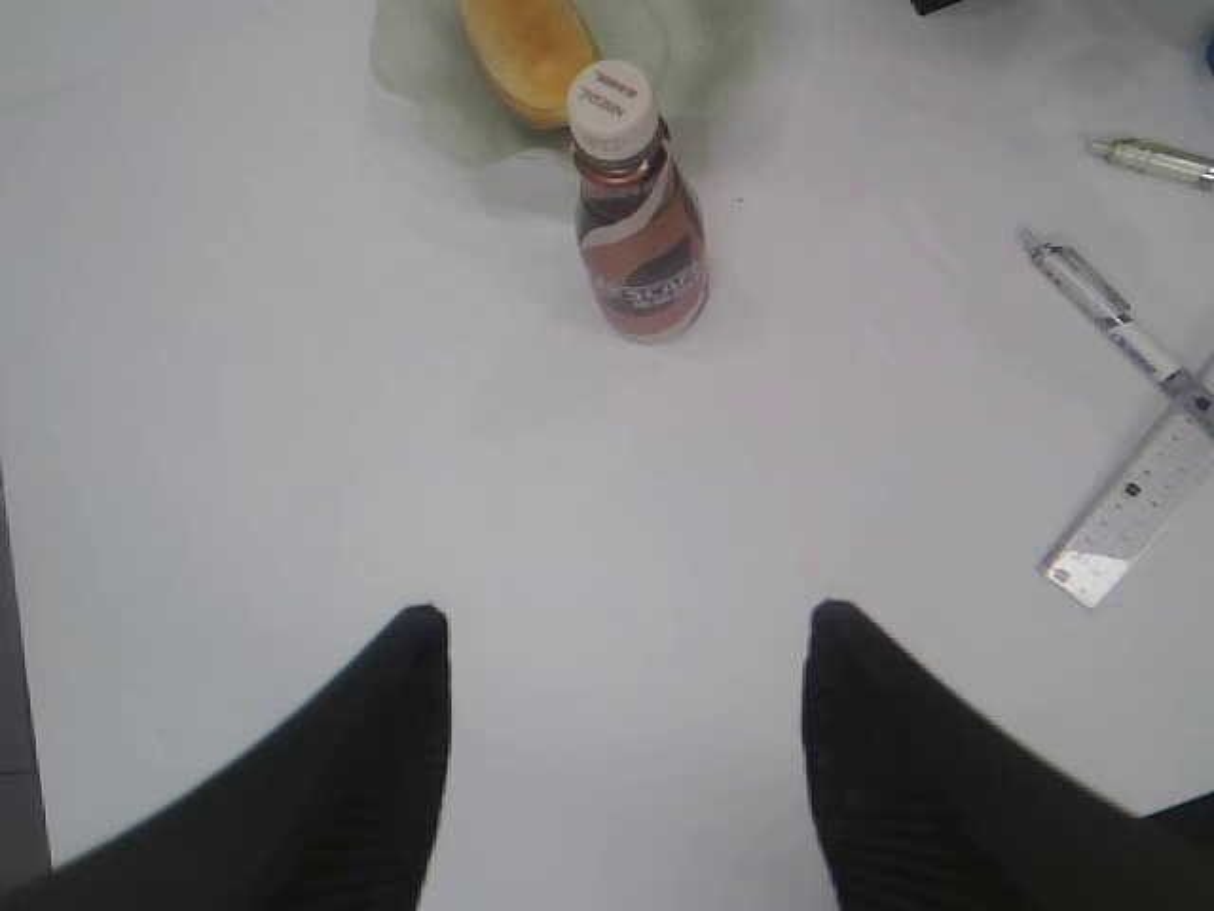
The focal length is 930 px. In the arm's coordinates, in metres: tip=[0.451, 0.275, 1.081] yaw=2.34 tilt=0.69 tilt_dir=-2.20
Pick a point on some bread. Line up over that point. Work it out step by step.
Bread: pixel (533, 46)
Where the gripper would land: (715, 709)
Gap right in the image ≈ -0.079 m
Gap up in the image ≈ 0.314 m
Image right, in the arm's axes = (cos(yaw), sin(yaw)) = (cos(2.34), sin(2.34)) = (-0.696, 0.718)
Image up, in the arm's axes = (-sin(yaw), cos(yaw)) = (-0.718, -0.696)
Move = gap right · image right + gap up · image up = -0.079 · (-0.696, 0.718) + 0.314 · (-0.718, -0.696) = (-0.170, -0.275) m
New position = tip + move = (0.451, 0.275) + (-0.170, -0.275) = (0.281, 0.000) m
Distance to move = √((-0.170)² + (-0.275)²) = 0.323 m
Lined up to begin with (within 0.02 m)? 0.323 ≥ 0.02, so no
